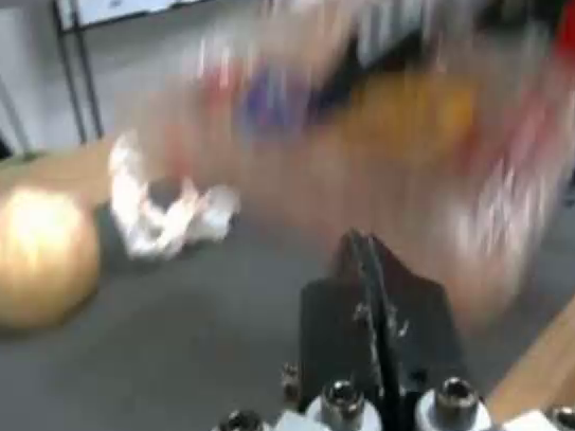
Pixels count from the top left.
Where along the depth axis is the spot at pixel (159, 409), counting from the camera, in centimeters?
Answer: 24.3 centimeters
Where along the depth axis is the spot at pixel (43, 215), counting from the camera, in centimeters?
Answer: 32.2 centimeters
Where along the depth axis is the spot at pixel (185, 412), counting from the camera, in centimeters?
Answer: 23.9 centimeters
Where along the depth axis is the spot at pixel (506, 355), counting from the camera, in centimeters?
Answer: 23.8 centimeters
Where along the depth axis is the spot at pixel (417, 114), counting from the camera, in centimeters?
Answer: 21.3 centimeters
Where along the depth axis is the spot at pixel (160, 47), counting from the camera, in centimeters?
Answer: 307.6 centimeters
